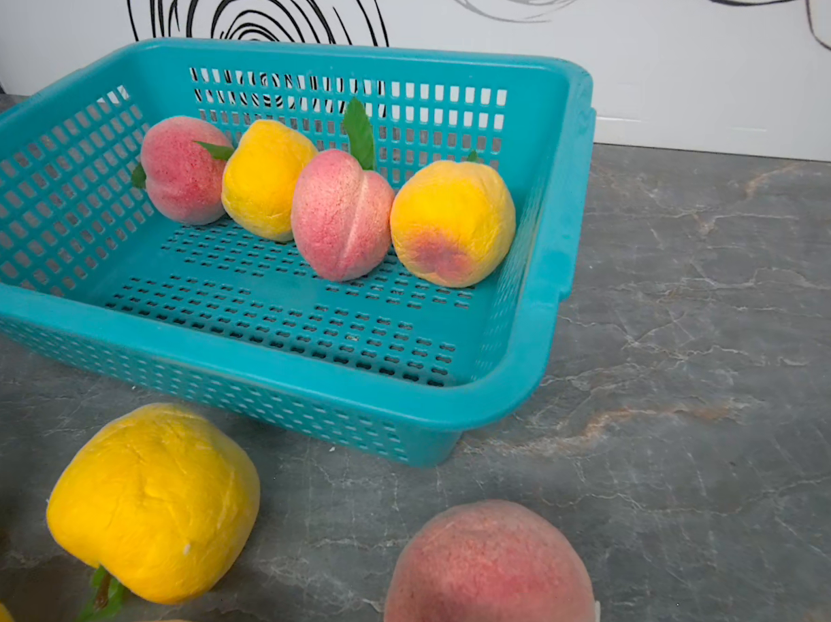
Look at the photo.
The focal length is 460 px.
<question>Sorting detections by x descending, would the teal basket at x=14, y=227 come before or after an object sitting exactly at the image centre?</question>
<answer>after</answer>
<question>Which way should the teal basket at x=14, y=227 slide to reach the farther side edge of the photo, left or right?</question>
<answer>right</answer>
